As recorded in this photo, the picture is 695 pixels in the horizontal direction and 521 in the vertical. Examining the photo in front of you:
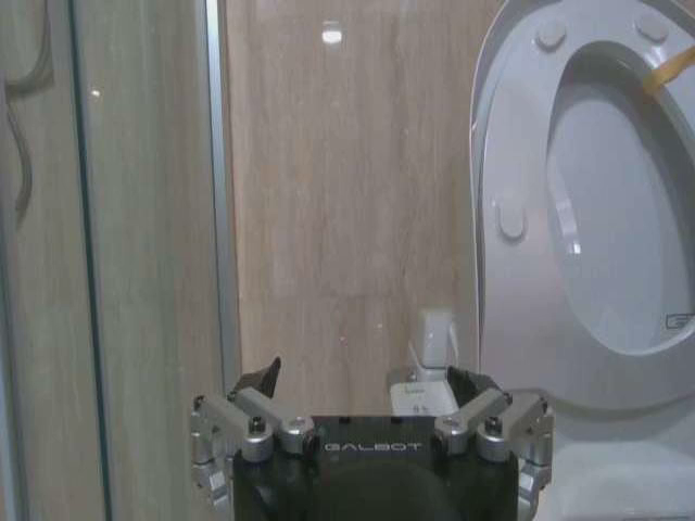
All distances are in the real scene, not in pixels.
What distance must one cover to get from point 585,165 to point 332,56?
0.56 m

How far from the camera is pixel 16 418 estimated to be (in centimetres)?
77.9

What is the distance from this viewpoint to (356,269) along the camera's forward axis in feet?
2.64

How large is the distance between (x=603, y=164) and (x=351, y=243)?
0.48 meters

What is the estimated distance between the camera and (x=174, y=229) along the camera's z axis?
70.0cm

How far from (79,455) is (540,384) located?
0.91 meters

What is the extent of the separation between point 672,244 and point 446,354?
317mm

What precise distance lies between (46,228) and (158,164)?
0.29 meters

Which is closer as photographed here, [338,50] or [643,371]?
[643,371]

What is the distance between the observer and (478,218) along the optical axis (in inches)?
17.11

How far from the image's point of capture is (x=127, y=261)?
2.312 ft

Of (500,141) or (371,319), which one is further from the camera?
(371,319)

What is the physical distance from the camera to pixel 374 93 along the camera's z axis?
2.662 feet

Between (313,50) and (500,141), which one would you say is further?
(313,50)

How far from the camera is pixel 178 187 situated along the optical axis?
0.70 metres

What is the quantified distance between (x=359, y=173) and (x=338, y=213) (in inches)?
3.34

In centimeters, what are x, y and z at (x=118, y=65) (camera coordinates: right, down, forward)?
(-48.0, -30.9, 72.9)

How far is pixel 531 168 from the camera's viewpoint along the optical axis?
0.42 meters

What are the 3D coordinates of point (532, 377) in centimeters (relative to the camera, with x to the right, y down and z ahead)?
(21.2, 9.9, 41.5)

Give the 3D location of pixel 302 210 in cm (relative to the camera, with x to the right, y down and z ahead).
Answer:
(-11.2, -9.4, 80.7)

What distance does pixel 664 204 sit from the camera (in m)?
0.45
